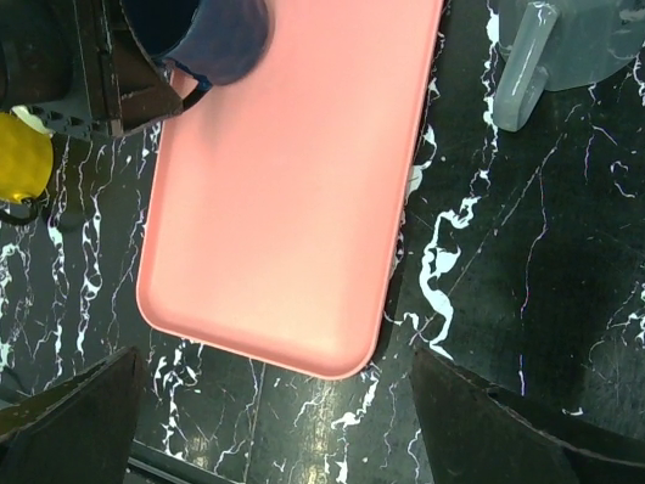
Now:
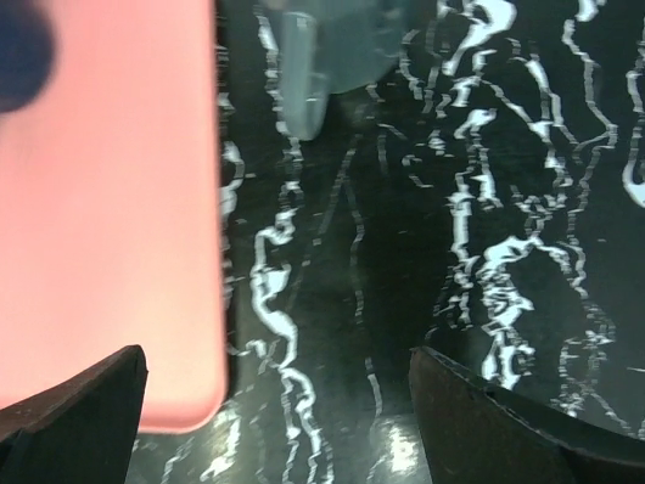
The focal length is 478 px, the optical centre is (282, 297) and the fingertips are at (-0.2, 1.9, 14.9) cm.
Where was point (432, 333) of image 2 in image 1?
[598, 345]
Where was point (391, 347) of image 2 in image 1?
[549, 349]
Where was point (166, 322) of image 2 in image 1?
[332, 279]
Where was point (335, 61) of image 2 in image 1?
[562, 57]
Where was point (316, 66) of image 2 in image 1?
[542, 59]
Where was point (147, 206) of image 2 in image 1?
[340, 171]
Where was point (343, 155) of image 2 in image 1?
[546, 152]
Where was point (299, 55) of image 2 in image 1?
[530, 46]
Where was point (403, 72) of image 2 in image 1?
[634, 76]
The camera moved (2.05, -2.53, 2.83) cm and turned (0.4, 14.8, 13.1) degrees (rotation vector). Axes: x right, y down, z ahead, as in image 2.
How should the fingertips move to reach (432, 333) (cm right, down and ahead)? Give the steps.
Match in image 1: (598, 345)
Lens distortion: small
With the camera's turn undone = (598, 345) rotated by (-0.4, -14.8, -13.1) degrees = (447, 291)
Disparity in y = 291 − 333 = -42 px
Pixels from centre = 291 − 297 = -6 px
Depth = (focal length × move down − pixels from centre × move ahead) / disparity = (478 × (-2.53) − (-6) × 2.83) / (-42) = (-1209.34 − (-16.98)) / (-42) = -1192.36 / (-42) = 28.4 cm
Right of the camera = (x − centre x) × depth / focal length = (432 − 282) × 28.4 / 478 = 8.9 cm
Down from the camera = (y − centre y) × depth / focal length = (333 − 297) × 28.4 / 478 = 2.1 cm
Offset = (right, down, depth) − fingertips = (8.9, 2.1, 28.4) − (-0.2, 1.9, 14.9) = (9.1, 0.2, 13.5) cm
Between the fingers? no
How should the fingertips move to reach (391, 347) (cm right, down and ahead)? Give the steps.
Match in image 1: (549, 349)
Lens distortion: small
With the camera's turn undone = (549, 349) rotated by (-0.4, -14.8, -13.1) degrees = (410, 304)
Disparity in y = 304 − 347 = -43 px
Pixels from centre = 304 − 297 = 7 px
Depth = (focal length × move down − pixels from centre × move ahead) / disparity = (478 × (-2.53) − 7 × 2.83) / (-43) = (-1209.34 − 19.81) / (-43) = -1229.15 / (-43) = 28.6 cm
Right of the camera = (x − centre x) × depth / focal length = (391 − 282) × 28.6 / 478 = 6.5 cm
Down from the camera = (y − centre y) × depth / focal length = (347 − 297) × 28.6 / 478 = 3.0 cm
Offset = (right, down, depth) − fingertips = (6.5, 3.0, 28.6) − (-0.2, 1.9, 14.9) = (6.7, 1.1, 13.7) cm
Between the fingers? no
